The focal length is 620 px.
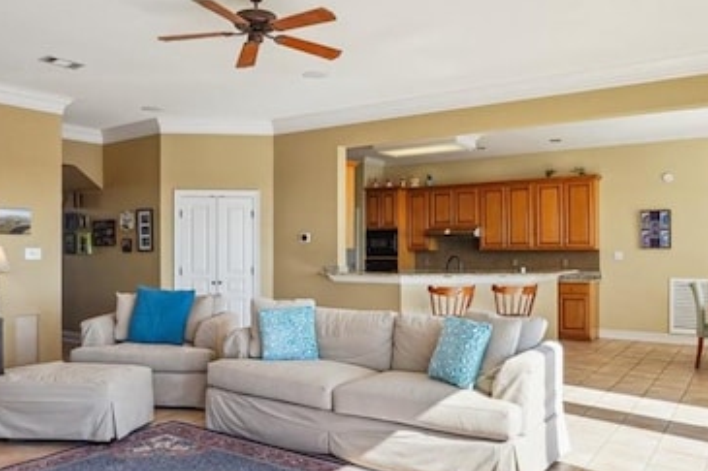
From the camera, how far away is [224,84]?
5929 millimetres

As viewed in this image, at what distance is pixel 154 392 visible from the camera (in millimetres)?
4846

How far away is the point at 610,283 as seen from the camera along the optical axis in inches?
356

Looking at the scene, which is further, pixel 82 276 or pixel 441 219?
pixel 441 219

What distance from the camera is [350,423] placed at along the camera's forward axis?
3658 mm

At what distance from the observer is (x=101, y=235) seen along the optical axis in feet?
26.5

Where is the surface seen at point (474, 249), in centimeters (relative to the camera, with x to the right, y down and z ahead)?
(198, 23, 1027)

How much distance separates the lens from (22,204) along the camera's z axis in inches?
240

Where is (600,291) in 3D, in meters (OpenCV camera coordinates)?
(3.58, 0.83, 9.09)

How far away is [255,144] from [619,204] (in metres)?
5.24

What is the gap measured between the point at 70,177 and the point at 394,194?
506 cm

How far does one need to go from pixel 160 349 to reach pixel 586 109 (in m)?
4.24

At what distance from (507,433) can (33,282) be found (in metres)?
5.10

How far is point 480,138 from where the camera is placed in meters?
8.67

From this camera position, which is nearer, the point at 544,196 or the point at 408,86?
the point at 408,86

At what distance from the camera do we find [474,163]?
1014cm

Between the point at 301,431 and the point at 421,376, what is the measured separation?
829 millimetres

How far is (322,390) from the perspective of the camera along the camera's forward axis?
3.78 m

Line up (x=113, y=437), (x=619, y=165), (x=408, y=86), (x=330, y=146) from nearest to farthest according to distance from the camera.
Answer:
(x=113, y=437) < (x=408, y=86) < (x=330, y=146) < (x=619, y=165)

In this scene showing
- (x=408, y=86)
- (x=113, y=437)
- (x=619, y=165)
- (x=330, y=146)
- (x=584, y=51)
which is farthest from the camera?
(x=619, y=165)

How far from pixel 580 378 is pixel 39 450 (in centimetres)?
482

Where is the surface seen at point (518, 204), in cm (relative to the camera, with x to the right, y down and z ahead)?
(250, -46, 948)

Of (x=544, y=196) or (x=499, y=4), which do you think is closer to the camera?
(x=499, y=4)
